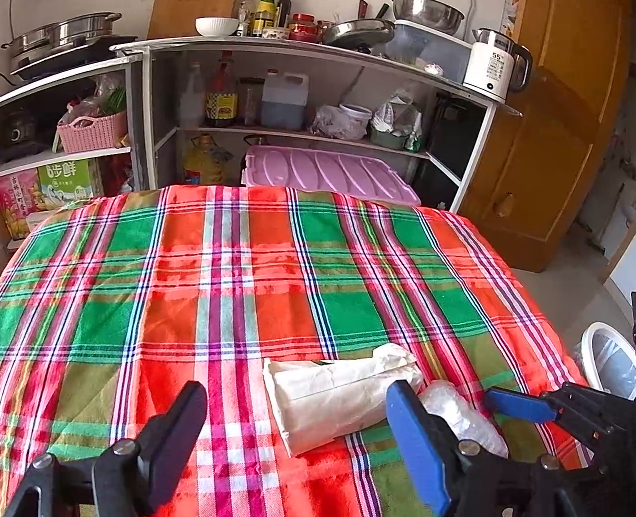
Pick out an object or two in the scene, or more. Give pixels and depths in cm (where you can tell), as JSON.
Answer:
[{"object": "crumpled clear plastic bag", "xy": [460, 418]}, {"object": "paper packet", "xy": [340, 400], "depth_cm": 13.8}, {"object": "plaid tablecloth", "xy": [220, 280], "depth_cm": 23.1}]

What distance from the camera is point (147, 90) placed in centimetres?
63.4

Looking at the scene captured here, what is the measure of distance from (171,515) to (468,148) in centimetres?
123.1

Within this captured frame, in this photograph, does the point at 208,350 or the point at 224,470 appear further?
the point at 208,350

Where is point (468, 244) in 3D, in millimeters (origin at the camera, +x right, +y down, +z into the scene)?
(188, -22, 355)

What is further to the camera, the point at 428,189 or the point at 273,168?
the point at 428,189

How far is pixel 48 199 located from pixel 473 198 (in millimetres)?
1607

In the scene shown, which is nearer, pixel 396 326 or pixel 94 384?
pixel 94 384

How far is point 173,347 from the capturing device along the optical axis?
0.578 feet

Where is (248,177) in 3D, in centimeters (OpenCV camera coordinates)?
(-18.9, -22.9, 82.1)

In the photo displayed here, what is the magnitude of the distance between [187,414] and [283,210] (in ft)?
0.824

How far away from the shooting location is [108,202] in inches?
10.90

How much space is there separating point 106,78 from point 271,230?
792 mm

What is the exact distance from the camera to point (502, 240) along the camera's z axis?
1.280 metres

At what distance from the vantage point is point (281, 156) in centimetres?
99.2

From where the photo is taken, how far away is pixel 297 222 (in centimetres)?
30.8

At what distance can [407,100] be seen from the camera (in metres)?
0.920

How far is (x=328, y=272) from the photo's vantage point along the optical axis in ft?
0.869
